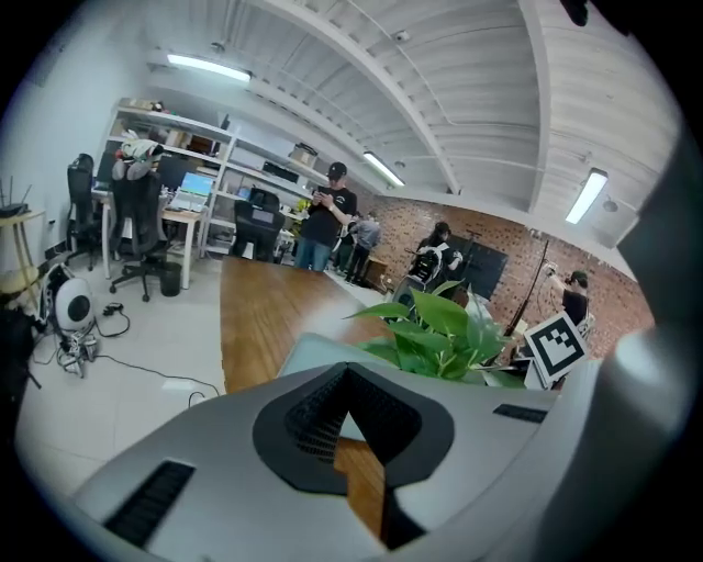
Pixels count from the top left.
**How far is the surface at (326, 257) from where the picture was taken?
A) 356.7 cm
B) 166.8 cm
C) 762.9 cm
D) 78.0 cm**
B

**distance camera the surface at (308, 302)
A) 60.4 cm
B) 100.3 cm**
A

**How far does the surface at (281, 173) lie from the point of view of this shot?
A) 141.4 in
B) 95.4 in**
A

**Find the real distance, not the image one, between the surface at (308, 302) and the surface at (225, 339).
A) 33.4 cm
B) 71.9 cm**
A

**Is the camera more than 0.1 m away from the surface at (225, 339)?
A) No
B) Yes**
B

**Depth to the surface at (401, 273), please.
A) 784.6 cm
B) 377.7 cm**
B

